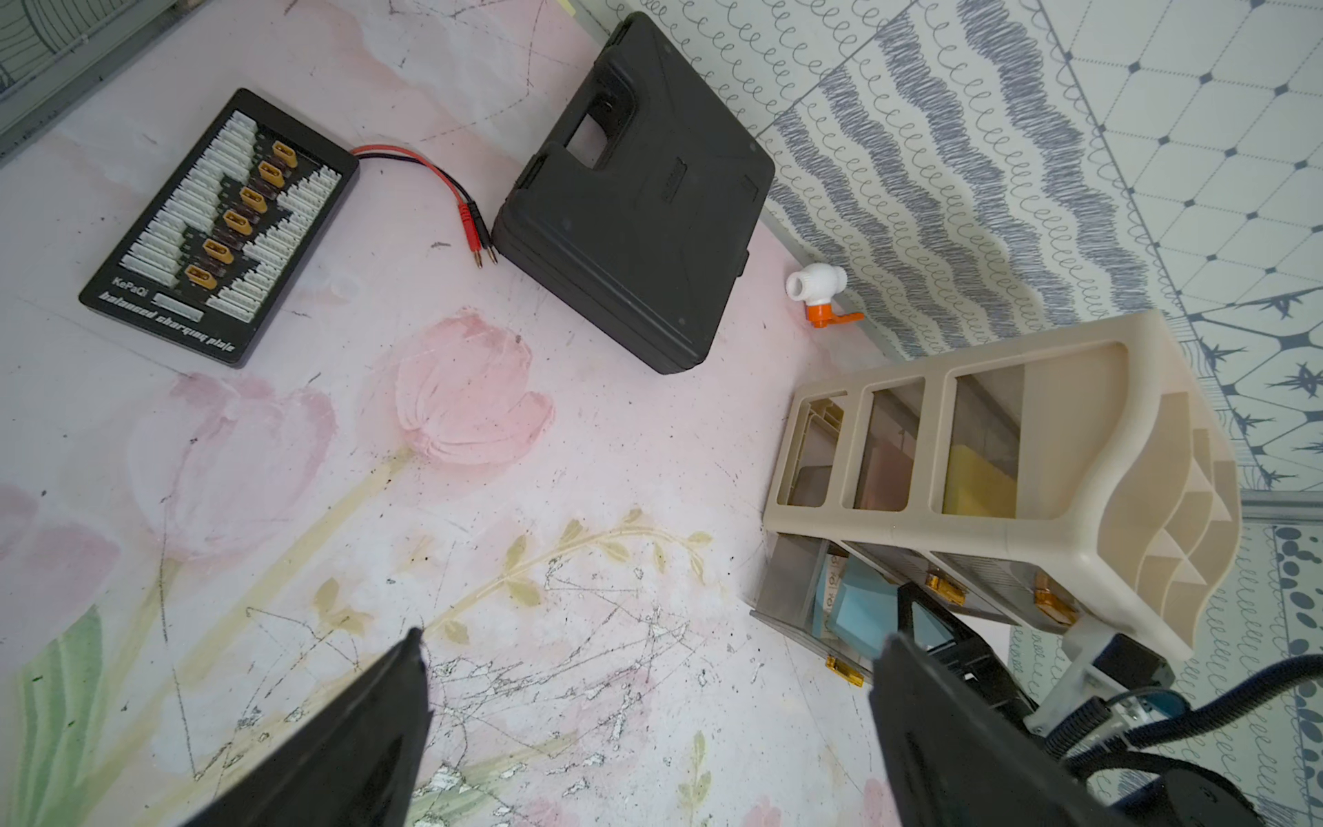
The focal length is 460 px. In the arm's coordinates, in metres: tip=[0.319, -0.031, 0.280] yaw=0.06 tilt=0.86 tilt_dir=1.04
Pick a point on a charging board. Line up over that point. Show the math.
Charging board: at (219, 225)
Going straight down, the gripper lands at: (436, 558)
Error right in the image ~ -0.133 m
Error up in the image ~ 0.178 m
Image right, in the arm's axes = (cos(yaw), sin(yaw)) = (cos(0.06), sin(0.06)) = (0.998, 0.060)
Image up, in the arm's axes = (-sin(yaw), cos(yaw)) = (-0.060, 0.998)
Move = error right * image right + error up * image up = -0.133 * (0.998, 0.060) + 0.178 * (-0.060, 0.998) = (-0.143, 0.170) m
Goal = tip + move = (0.319, -0.031) + (-0.143, 0.170) = (0.176, 0.139) m
Length of the move = sqrt((-0.143)**2 + 0.170**2) = 0.222 m
Lined up before moving (within 0.02 m)? 0.222 >= 0.02, so no
